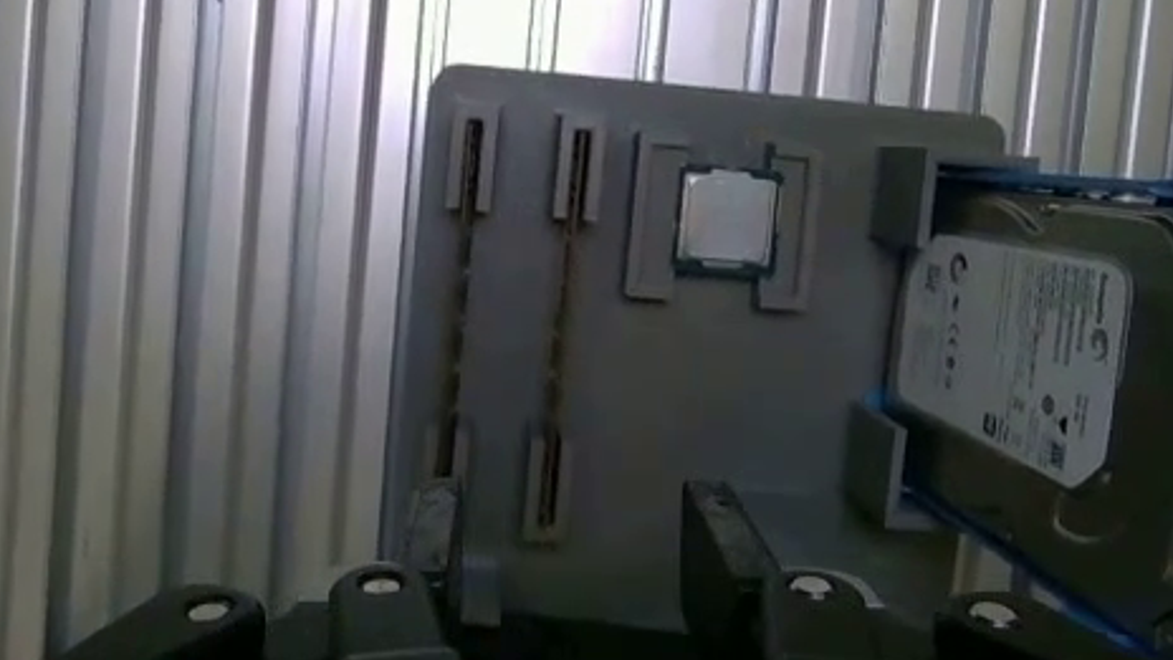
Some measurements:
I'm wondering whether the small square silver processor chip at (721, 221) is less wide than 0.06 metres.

Yes.

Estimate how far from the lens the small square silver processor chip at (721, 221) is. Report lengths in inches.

13.4 inches.

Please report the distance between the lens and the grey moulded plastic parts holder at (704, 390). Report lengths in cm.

35.6 centimetres.

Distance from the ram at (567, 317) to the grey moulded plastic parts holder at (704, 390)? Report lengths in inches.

2.2 inches.

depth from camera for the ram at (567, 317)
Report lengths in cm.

35.2 centimetres.

